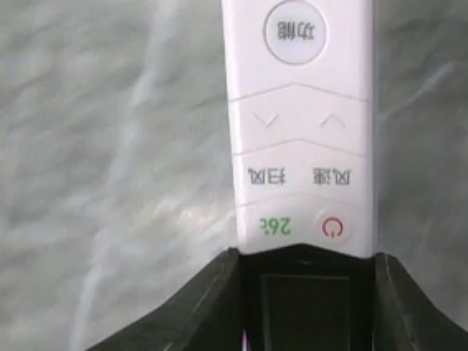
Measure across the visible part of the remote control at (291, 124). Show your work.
Real size ~ 2.9 cm
Endpoints: (230, 126), (373, 123)
Size in the image = sqrt((373 - 230)**2 + (126 - 123)**2) = 143 px
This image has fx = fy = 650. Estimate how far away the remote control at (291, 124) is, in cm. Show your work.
Distance from the camera = focal length * real size / size in the image = 650 * 2.9 / 143 = 13.2 cm
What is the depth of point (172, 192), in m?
0.204
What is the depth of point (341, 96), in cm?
12.7
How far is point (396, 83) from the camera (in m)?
0.175
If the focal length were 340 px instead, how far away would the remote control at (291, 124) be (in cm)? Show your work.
Distance from the camera = focal length * real size / size in the image = 340 * 2.9 / 143 = 6.9 cm
